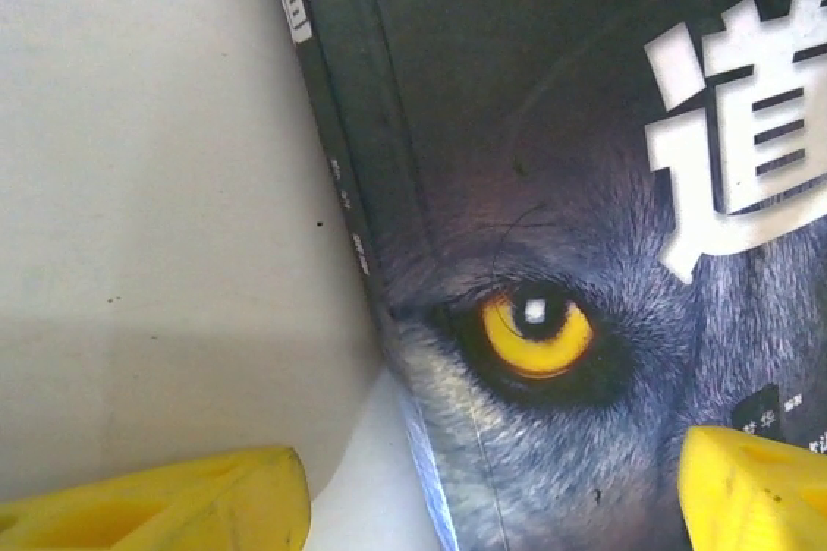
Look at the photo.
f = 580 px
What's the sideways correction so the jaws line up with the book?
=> 21 millimetres to the right
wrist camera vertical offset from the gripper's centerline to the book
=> 51 millimetres up
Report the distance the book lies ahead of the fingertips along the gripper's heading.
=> 14 millimetres
